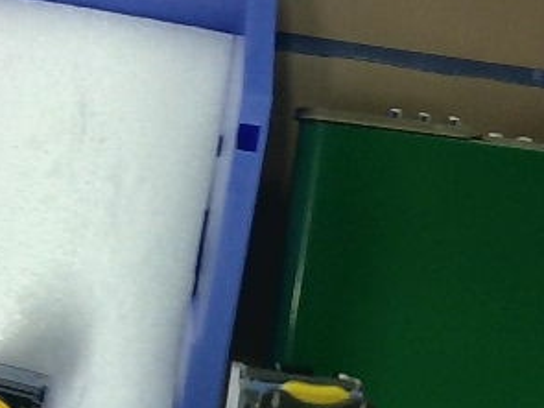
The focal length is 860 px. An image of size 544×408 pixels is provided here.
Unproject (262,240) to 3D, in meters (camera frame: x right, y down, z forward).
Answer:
(-0.005, 0.019, 0.436)

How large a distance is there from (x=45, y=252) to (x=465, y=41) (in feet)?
0.825

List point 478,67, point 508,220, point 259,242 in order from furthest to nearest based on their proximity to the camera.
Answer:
1. point 478,67
2. point 259,242
3. point 508,220

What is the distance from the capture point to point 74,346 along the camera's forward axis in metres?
0.419

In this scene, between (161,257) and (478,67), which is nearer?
(161,257)

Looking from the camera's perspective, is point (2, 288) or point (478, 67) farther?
point (478, 67)

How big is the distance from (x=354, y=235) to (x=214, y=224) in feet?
0.214

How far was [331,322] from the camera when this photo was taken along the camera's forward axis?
1.295 feet

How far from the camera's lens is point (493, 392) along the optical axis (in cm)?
40.7

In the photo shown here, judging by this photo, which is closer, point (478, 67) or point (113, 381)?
point (113, 381)

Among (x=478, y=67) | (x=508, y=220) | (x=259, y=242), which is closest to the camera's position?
(x=508, y=220)

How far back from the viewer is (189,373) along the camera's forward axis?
355 mm

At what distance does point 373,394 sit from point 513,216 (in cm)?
10.7

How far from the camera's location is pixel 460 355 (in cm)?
40.5

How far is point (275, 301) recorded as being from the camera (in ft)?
1.322

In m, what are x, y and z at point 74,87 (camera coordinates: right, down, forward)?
(-0.096, -0.056, 0.417)

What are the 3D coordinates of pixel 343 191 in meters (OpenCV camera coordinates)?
(0.033, -0.006, 0.394)

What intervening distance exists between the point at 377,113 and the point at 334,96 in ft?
0.083

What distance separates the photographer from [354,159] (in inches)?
15.52

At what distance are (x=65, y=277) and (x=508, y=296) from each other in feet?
0.703

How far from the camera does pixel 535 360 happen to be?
0.410m

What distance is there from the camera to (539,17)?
48.0 centimetres

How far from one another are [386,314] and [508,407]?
7.6 centimetres
